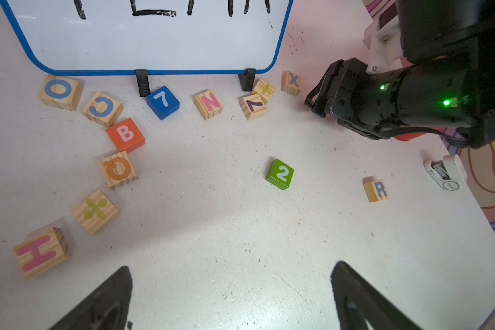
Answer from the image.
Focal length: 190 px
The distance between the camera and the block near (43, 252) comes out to 16.6 cm.
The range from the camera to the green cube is 26.0 cm.
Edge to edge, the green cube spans 3.3 cm.
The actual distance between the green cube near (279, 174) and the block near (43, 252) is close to 25.7 cm.
